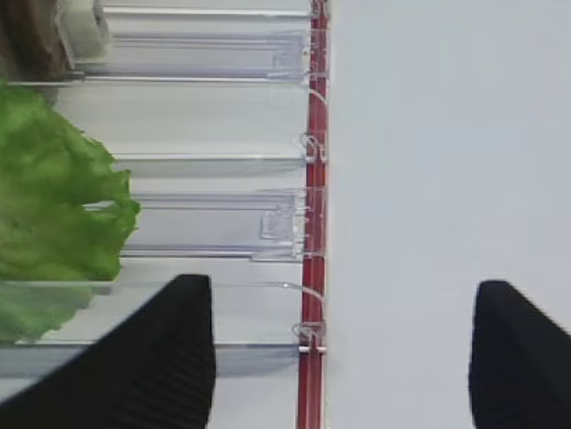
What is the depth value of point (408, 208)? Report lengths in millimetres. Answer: 343 millimetres
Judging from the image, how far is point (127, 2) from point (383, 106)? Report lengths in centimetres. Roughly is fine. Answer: 18 centimetres
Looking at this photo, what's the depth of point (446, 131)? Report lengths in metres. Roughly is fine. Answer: 0.37 metres
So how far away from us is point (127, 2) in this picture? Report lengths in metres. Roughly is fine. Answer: 0.44 metres
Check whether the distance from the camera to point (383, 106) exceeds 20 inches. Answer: No
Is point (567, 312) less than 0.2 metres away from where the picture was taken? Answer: No
